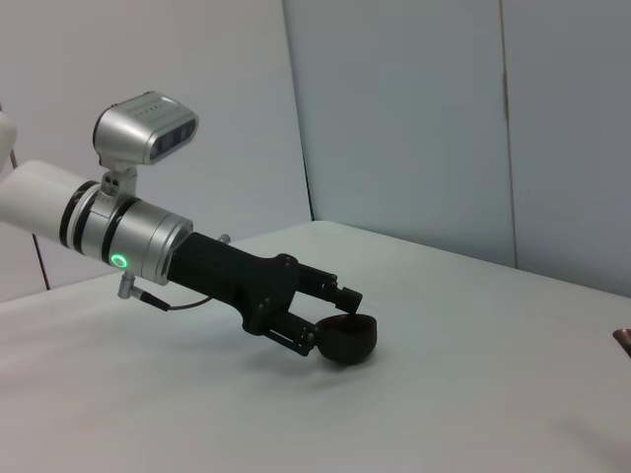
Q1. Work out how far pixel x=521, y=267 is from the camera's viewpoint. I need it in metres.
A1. 0.655 m

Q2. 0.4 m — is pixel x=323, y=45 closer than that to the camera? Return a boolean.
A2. False

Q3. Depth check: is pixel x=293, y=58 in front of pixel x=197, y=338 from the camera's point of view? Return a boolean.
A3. False

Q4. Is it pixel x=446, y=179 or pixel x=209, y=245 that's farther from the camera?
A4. Pixel x=446, y=179

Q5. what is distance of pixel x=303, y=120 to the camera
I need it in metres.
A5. 0.940 m

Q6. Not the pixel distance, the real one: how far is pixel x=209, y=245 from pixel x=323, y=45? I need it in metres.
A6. 0.489 m

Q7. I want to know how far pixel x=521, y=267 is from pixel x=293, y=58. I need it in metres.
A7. 0.483 m

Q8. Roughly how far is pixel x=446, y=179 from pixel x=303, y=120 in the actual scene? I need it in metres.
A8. 0.308 m

